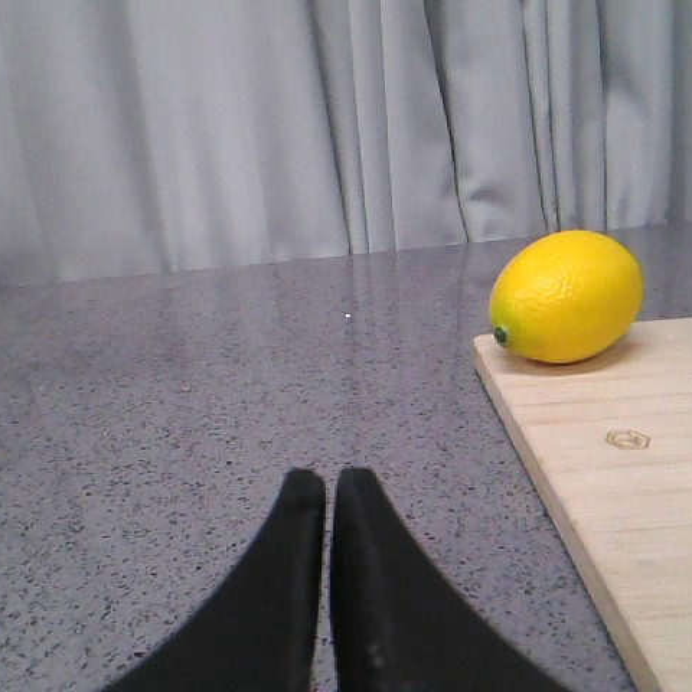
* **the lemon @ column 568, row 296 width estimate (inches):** 3
